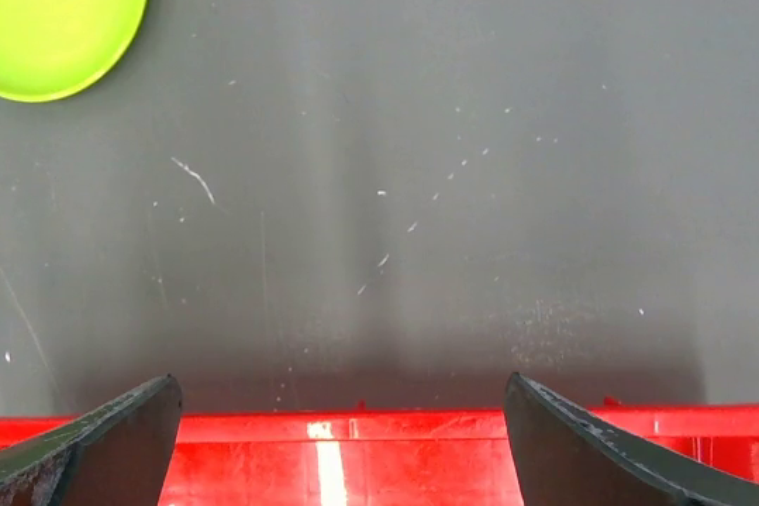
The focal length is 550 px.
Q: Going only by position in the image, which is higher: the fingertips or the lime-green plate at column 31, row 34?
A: the lime-green plate at column 31, row 34
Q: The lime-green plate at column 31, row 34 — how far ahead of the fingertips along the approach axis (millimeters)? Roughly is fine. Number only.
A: 291
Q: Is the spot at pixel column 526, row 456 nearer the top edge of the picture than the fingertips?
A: no
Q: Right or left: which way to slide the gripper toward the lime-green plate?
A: left
